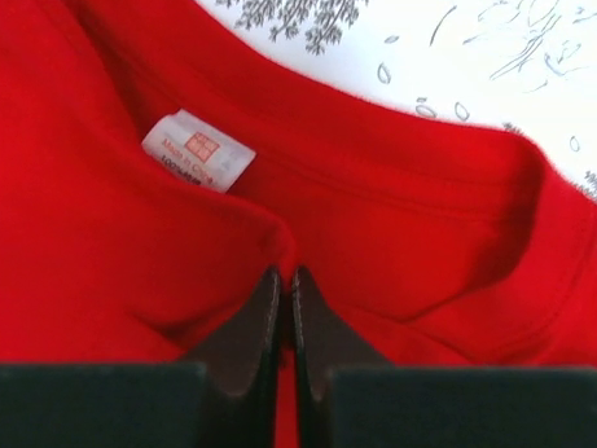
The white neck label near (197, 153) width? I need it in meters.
0.017 m
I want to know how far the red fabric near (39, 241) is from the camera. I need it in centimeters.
15.1 cm
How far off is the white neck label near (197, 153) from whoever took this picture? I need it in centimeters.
14.5 cm
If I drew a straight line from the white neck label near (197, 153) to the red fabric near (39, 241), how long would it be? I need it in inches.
2.2 in
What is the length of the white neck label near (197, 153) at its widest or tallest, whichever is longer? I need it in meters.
0.028 m
